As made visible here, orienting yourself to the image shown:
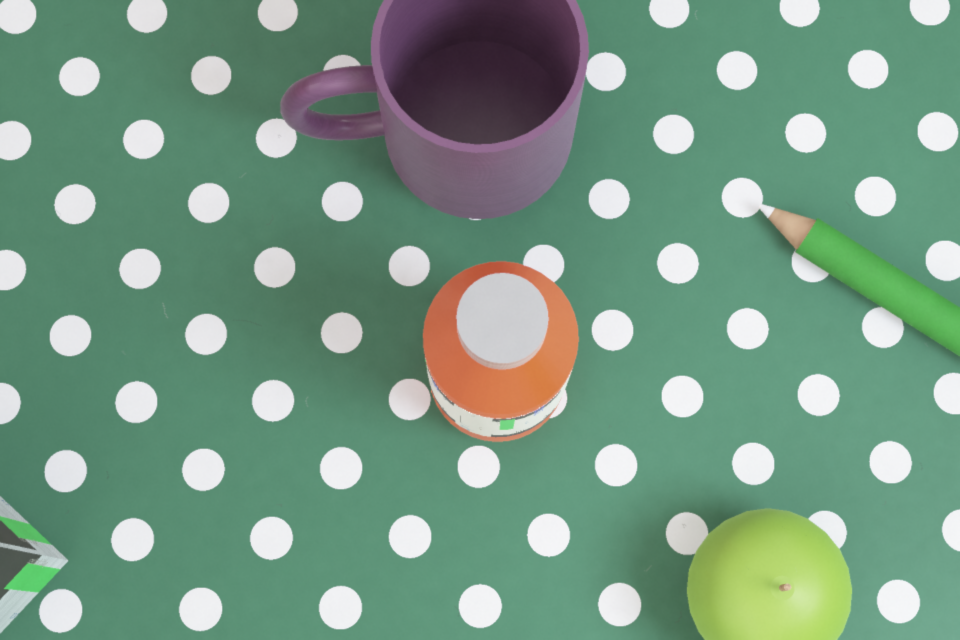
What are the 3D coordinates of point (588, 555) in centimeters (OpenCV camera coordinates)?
(4.2, 9.1, 65.2)

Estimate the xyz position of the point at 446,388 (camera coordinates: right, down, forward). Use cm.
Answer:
(-1.2, 2.4, 58.1)

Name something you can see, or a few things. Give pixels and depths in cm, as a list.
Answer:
- bottle [499,349]: 54.9 cm

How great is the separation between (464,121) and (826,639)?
246 mm

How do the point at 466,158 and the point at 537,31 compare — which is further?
the point at 537,31

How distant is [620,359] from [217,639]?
190 mm

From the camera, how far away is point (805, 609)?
23.43 inches

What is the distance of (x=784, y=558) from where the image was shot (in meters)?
0.598

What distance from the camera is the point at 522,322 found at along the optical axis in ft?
1.807

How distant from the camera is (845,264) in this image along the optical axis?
0.658 meters

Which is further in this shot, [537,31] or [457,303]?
[537,31]

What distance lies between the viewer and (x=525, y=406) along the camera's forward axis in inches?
22.82

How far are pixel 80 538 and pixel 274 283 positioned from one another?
124 millimetres

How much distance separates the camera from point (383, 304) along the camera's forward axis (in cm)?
67.0

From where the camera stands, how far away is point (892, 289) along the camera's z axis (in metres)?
0.656

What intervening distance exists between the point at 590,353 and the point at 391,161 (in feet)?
0.366

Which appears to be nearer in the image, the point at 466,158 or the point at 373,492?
the point at 466,158

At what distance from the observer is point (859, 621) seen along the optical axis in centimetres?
64.7
